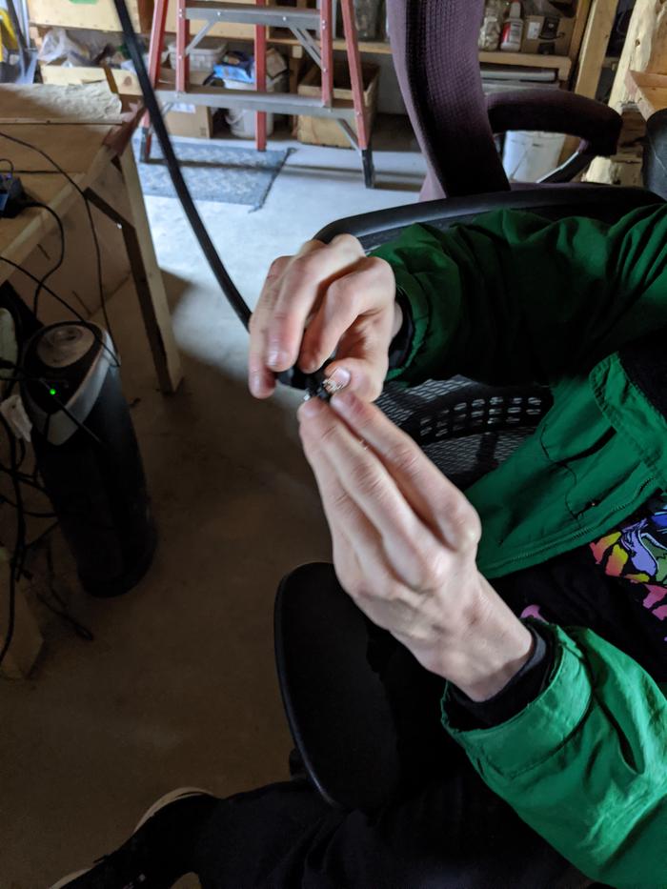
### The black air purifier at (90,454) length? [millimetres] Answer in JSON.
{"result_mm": 434}

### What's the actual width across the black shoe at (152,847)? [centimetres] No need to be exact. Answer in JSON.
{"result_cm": 9}

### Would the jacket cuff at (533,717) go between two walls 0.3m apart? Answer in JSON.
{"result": true}

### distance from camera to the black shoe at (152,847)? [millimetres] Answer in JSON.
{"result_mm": 1203}

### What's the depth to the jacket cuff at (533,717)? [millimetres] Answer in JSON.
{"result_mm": 875}

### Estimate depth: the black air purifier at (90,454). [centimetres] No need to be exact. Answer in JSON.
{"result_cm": 142}

